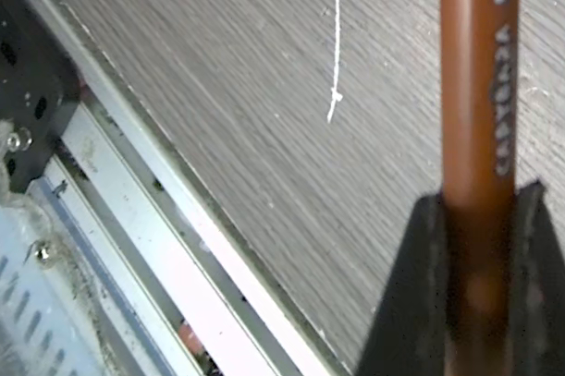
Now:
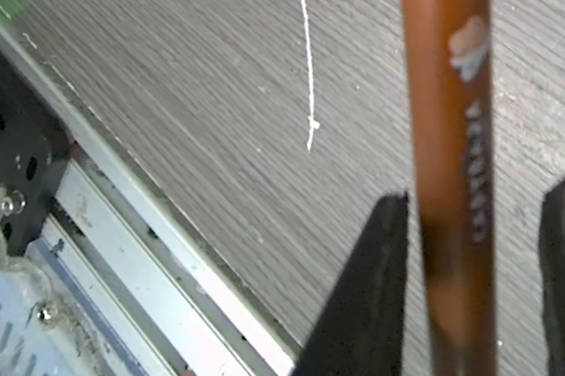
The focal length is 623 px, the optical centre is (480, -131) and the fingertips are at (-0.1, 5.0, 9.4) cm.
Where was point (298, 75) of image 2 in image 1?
[324, 45]
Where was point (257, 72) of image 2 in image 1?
[282, 38]
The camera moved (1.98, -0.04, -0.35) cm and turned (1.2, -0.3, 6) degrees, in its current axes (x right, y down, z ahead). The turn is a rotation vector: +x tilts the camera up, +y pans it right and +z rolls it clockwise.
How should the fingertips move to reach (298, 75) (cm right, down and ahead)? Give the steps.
Match in image 1: (324, 45)
Lens distortion: small
Without the rotation = (324, 45) rotated by (-1.2, 0.3, -6) degrees = (346, 74)
Parallax in x = 346 - 298 = 48 px
Pixels from centre = 346 - 480 = -134 px
Depth = (focal length * move right - pixels from centre * move ahead) / parallax = (623 * 1.98 - (-134) * (-0.35)) / 48 = (1233.54 - 46.9) / 48 = 1186.64 / 48 = 24.7 cm
Right of the camera ≈ -7.2 cm
Down from the camera ≈ 7.6 cm
From the fingertips = (right, down, depth) - fingertips = (-7.2, 7.6, 24.7) - (-0.1, 5.0, 9.4) = (-7.1, 2.6, 15.3) cm
Between the fingers? no
